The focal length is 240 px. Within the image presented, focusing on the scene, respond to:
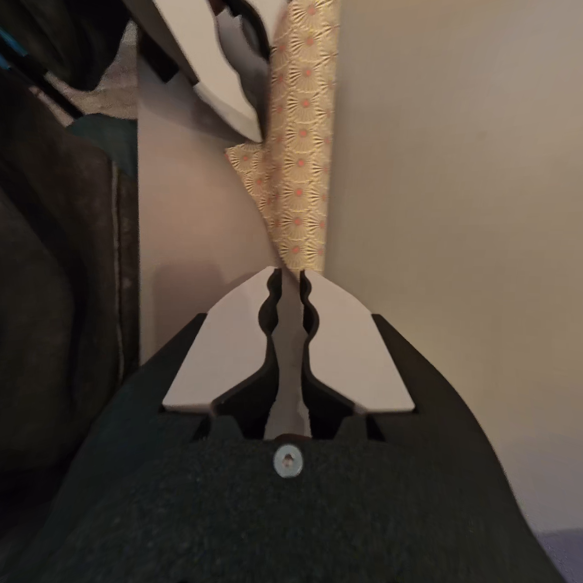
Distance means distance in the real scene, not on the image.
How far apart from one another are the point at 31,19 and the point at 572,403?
50.6 centimetres

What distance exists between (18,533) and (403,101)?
426 millimetres

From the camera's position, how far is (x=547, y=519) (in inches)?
5.92

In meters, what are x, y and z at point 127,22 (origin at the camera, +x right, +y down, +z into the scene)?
(-0.170, -0.279, 0.254)

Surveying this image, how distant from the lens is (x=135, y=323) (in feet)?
0.746

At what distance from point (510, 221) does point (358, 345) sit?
0.611 feet

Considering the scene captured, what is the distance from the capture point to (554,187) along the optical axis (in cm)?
18.3

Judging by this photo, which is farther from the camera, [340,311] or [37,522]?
[37,522]

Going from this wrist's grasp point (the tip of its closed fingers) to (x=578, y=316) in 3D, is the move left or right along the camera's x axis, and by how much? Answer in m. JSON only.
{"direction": "right", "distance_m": 0.199}

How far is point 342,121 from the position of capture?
0.200 meters

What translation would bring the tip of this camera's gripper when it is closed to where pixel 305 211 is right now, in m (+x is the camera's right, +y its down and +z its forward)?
(0.010, -0.042, 0.017)

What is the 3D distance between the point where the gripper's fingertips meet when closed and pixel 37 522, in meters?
0.266

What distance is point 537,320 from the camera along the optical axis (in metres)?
0.169

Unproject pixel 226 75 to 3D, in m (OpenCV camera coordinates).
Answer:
(-0.042, -0.141, 0.160)

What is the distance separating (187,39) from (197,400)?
0.647ft

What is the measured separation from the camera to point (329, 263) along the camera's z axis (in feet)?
0.600

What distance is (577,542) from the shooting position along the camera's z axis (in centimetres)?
14.8

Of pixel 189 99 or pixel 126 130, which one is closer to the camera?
pixel 189 99

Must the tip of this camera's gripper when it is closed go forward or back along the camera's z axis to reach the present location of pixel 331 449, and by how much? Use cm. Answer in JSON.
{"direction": "back", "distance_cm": 9.2}

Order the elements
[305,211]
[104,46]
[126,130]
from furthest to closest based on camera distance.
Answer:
[126,130] → [104,46] → [305,211]

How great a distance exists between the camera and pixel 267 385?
7.0 cm

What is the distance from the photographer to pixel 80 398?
8.19 inches

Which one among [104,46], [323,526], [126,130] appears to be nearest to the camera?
[323,526]

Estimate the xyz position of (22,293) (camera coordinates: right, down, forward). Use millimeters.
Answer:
(-194, 2, 176)

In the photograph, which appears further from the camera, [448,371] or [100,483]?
[448,371]

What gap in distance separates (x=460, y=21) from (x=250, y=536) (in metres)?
0.353

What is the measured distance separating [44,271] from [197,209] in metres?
0.123
